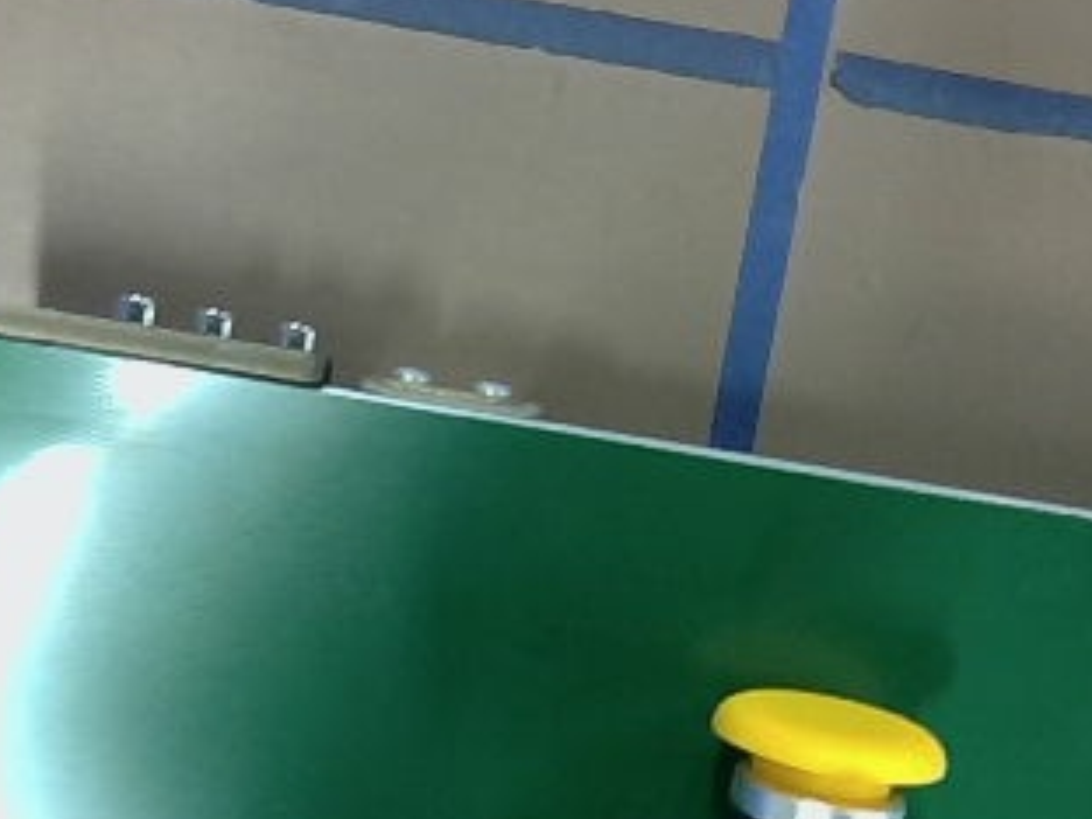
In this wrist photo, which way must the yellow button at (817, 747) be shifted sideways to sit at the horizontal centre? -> Left
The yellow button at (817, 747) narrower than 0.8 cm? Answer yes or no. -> No
